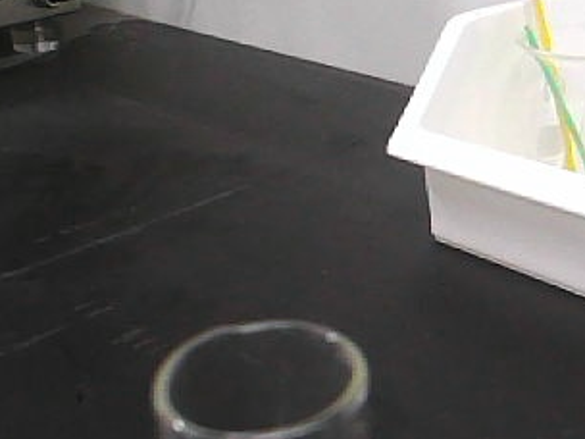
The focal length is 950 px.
Operator: Would you say the point at (264, 87) is behind the point at (201, 276), depth-wise, from the camera's view? (yes/no)
Robot: Yes.
Operator: Estimate the distance between the camera and the point at (47, 343). A rough figure will do.
Robot: About 17 inches.
Operator: Camera-to-point at (416, 274) range? A rough figure will do.
Robot: About 19 inches.
Operator: Estimate depth: the point at (495, 262). A rough figure will do.
Robot: About 19 inches.
Operator: Please report the distance between the lens and the point at (254, 426). A rough figure will do.
Robot: About 4 inches.
Operator: dist the point at (495, 262) to the point at (254, 426)? A rough figure will do.
Robot: About 15 inches.
Operator: camera to the point at (66, 83) distance pls
A rough figure will do.
Robot: About 33 inches.
